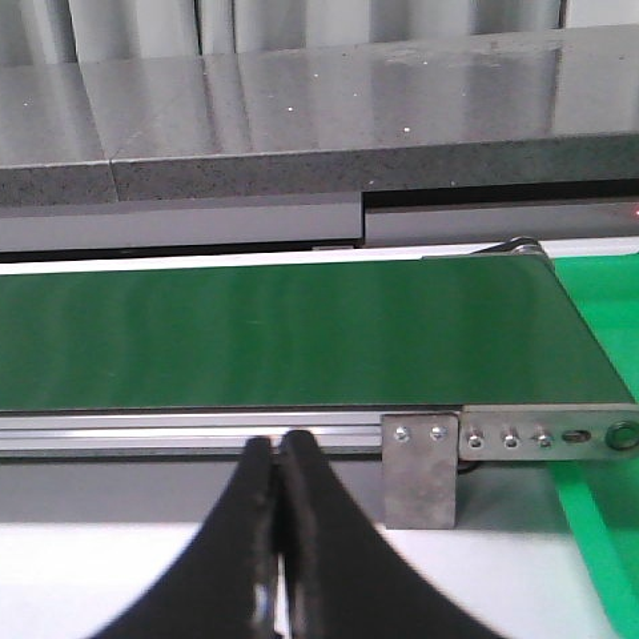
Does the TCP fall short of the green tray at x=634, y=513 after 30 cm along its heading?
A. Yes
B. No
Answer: B
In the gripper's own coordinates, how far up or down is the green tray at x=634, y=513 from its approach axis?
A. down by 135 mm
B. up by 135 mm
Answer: A
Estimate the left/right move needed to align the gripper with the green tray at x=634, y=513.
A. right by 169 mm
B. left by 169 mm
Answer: A
